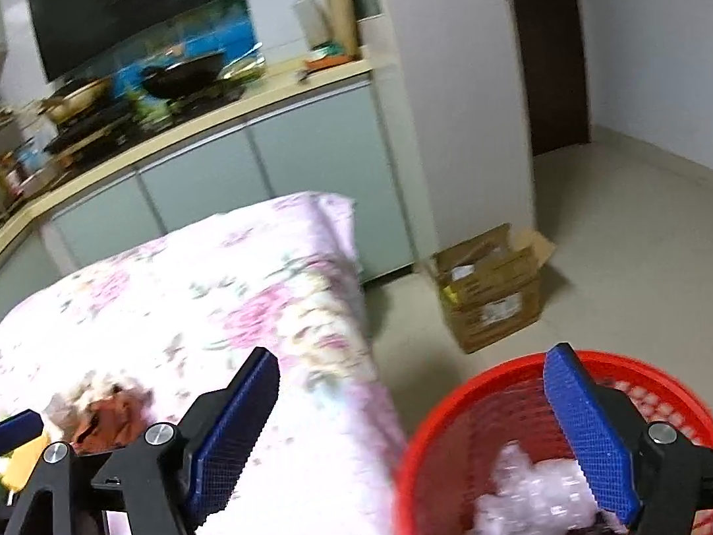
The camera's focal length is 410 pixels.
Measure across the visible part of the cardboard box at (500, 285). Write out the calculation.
Physical size ≈ 30.0 cm
Endpoints: (479, 235), (519, 328)
Size in pixels = √((519 − 479)² + (328 − 235)²) = 101 px
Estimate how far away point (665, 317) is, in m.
1.053
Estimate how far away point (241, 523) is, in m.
0.180
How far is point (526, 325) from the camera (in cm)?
117.2
